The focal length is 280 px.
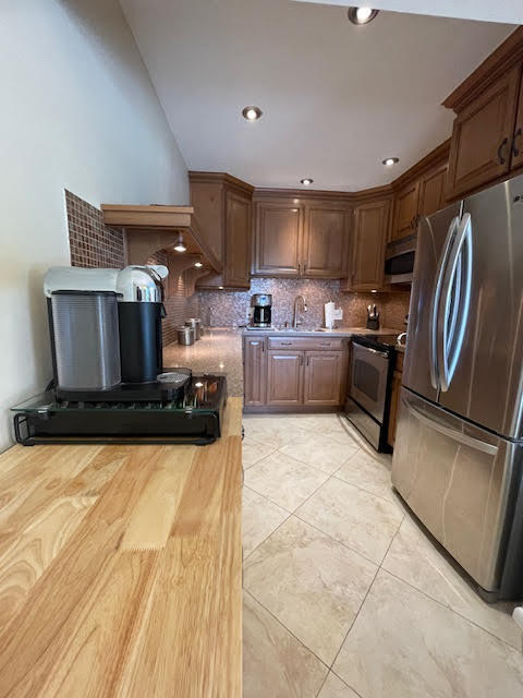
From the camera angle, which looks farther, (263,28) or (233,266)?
(233,266)

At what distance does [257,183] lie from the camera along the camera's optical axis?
286 cm

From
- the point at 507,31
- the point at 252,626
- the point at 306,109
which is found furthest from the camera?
the point at 306,109

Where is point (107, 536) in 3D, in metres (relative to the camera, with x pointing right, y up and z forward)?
(-0.24, -0.29, 0.43)

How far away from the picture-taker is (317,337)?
2811 millimetres

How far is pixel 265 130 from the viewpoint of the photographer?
1.97 m

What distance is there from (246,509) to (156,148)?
7.02 feet

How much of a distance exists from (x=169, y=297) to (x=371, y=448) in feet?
6.43

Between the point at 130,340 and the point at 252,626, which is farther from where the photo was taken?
the point at 252,626

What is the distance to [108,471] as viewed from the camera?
0.58 metres

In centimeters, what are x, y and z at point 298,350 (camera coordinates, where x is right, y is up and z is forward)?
(37, -2, 283)

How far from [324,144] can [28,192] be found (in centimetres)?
212

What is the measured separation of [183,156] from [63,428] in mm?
2431

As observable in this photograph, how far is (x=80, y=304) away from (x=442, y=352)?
1.39 m

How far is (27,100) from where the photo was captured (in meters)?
0.70

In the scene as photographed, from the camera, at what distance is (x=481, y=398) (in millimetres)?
1108

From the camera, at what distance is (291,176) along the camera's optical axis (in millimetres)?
2678

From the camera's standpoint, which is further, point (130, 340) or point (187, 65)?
point (187, 65)

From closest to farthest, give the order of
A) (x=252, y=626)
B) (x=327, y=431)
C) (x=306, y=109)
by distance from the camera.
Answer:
(x=252, y=626)
(x=306, y=109)
(x=327, y=431)

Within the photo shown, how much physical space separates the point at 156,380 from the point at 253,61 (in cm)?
166

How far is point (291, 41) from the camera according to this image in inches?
50.9

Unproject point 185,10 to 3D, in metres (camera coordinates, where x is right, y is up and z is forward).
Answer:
(-0.32, 1.41, 1.17)

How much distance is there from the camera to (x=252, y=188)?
2.88m
